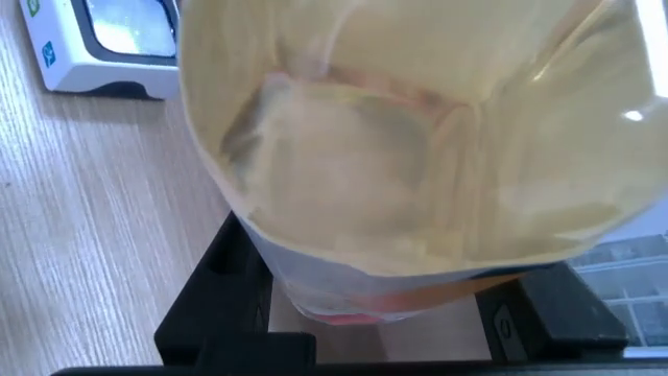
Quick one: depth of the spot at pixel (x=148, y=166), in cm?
Around 36.2cm.

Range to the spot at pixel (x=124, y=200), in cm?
Around 33.4cm.

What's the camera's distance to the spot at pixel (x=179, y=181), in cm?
Around 38.7cm.

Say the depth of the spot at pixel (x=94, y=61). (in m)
Around 0.288m.

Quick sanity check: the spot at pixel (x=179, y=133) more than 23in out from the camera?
No.

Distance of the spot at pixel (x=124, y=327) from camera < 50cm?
Yes.

